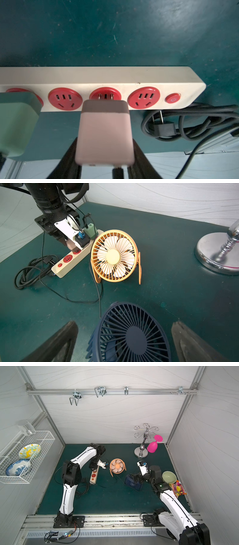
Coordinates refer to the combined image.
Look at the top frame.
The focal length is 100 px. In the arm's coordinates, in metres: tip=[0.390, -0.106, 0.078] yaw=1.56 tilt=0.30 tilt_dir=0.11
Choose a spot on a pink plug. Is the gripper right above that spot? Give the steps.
Pink plug: pixel (104, 134)
Where the gripper would land: (103, 89)
Error right in the picture ≈ 0.000 m
Error up in the picture ≈ 0.029 m (measured parallel to the ground, though from here the point appears below the landing spot)
Picture right, in the arm's axes = (cos(yaw), sin(yaw)) = (cos(1.56), sin(1.56)) = (0.011, 1.000)
Picture up, in the arm's axes = (-sin(yaw), cos(yaw)) = (-1.000, 0.011)
Move = error right × picture right + error up × picture up = 0.000 × (0.011, 1.000) + 0.029 × (-1.000, 0.011) = (-0.029, 0.000) m
Target = tip + move = (0.390, -0.106) + (-0.029, 0.000) = (0.361, -0.106) m
Length of the move = √((-0.029)² + 0.000²) = 0.029 m
Lined up (within 0.02 m)? 0.029 ≥ 0.02, so no
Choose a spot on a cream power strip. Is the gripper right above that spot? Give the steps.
Cream power strip: pixel (87, 77)
Where the gripper would land: (103, 89)
Error right in the picture ≈ -0.016 m
Error up in the picture ≈ 0.037 m
Picture right, in the arm's axes = (cos(yaw), sin(yaw)) = (cos(1.56), sin(1.56)) = (0.011, 1.000)
Picture up, in the arm's axes = (-sin(yaw), cos(yaw)) = (-1.000, 0.011)
Move = error right × picture right + error up × picture up = -0.016 × (0.011, 1.000) + 0.037 × (-1.000, 0.011) = (-0.037, -0.016) m
Target = tip + move = (0.390, -0.106) + (-0.037, -0.016) = (0.353, -0.122) m
Length of the move = √((-0.037)² + (-0.016)²) = 0.040 m
Lined up (within 0.02 m)? 0.040 ≥ 0.02, so no
